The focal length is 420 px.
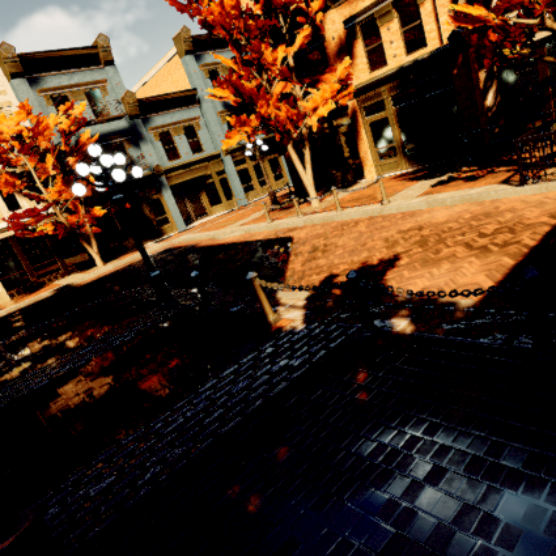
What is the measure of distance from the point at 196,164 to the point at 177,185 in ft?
6.41

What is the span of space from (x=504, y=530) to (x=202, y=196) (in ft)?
96.5

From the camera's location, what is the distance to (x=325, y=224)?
45.1 ft

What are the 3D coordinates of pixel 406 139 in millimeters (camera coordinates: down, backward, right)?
(-5821, -17599, 5463)

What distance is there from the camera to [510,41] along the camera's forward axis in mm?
8892

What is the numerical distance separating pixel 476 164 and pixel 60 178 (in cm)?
2099

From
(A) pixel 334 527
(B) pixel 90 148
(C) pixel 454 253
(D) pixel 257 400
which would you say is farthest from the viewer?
(B) pixel 90 148

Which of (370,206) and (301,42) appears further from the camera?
(301,42)

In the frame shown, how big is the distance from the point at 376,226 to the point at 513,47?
4848 millimetres

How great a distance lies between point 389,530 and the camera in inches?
99.2

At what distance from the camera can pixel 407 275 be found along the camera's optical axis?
6869mm

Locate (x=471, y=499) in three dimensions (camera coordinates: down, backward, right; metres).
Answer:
(1.40, -2.51, 1.23)

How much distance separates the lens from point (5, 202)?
75.7 ft

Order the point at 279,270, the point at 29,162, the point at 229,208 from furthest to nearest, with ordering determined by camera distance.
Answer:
the point at 229,208
the point at 29,162
the point at 279,270

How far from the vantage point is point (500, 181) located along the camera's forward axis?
10453 millimetres

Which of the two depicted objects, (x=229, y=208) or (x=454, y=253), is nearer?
(x=454, y=253)

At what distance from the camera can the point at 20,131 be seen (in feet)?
69.2

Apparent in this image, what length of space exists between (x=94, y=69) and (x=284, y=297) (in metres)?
23.8

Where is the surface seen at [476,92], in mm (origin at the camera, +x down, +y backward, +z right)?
(-6499, -14554, 7020)

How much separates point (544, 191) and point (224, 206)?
77.5 feet

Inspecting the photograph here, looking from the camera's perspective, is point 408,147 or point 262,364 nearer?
point 262,364

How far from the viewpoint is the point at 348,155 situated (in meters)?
20.2

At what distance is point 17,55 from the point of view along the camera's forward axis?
22.5 m
